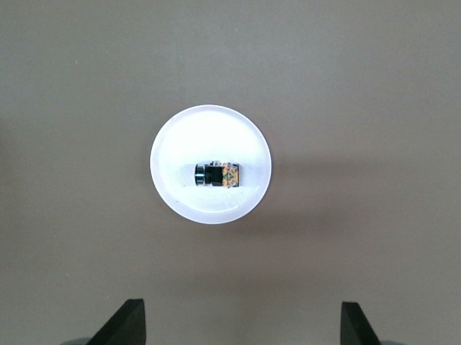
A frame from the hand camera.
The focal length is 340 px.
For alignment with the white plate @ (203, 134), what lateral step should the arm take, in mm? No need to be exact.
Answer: left: 85
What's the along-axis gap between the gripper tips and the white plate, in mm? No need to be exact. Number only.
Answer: 362
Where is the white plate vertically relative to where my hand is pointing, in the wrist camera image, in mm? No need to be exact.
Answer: up: 101
